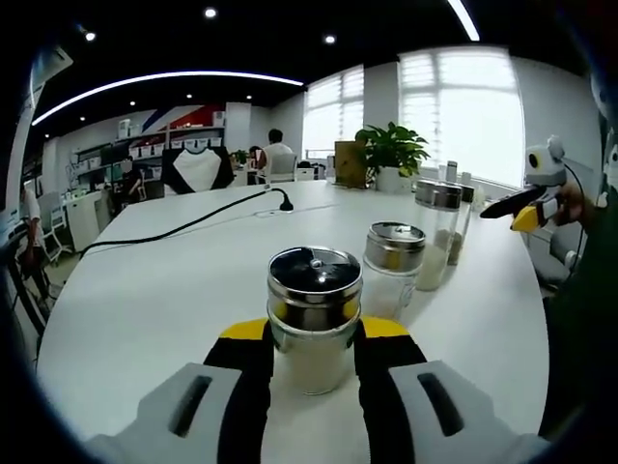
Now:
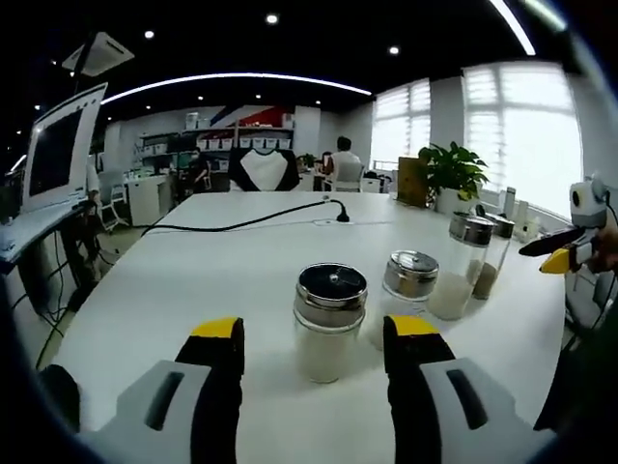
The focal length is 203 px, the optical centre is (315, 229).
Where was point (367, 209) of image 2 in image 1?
[308, 195]
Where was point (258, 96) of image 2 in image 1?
[189, 95]
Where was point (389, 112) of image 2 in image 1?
[321, 101]
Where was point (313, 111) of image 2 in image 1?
[243, 107]
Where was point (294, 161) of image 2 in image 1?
[227, 158]
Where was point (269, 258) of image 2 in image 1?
[218, 259]
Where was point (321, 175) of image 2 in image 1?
[253, 170]
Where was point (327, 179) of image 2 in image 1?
[260, 173]
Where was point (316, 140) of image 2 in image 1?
[247, 135]
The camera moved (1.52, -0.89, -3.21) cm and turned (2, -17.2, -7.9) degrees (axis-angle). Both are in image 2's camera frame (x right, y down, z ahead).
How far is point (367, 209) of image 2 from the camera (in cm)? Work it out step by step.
Same point in image 1: (308, 195)
Lens distortion: small
With the camera's turn undone = (308, 195) rotated by (-2, 17.2, 7.9) degrees = (374, 205)
Disparity in x = 374 - 367 = 7 px, too small to triangulate
Depth ≈ 75.4 cm
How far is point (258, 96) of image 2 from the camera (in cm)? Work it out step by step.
Same point in image 1: (189, 95)
Lens distortion: too large to triangulate
Depth ≈ 398.7 cm
